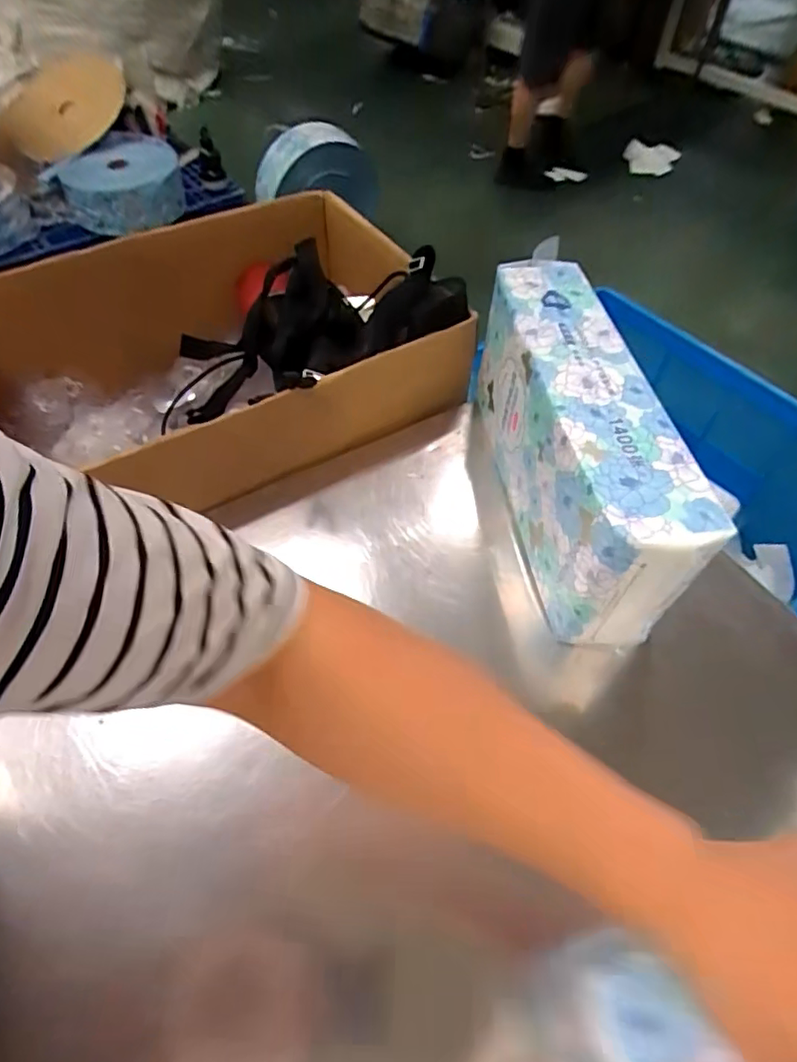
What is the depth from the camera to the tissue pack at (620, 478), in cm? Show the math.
Edges: (497, 267), (686, 588)
True size across the line of sight ≈ 35.2 cm
Apparent size = sqrt((686 - 497)^2 + (588 - 267)^2) = 373 px
Focal length ≈ 600 px
Distance = focal length * true size / apparent size = 600 * 35.2 / 373 = 56.6 cm
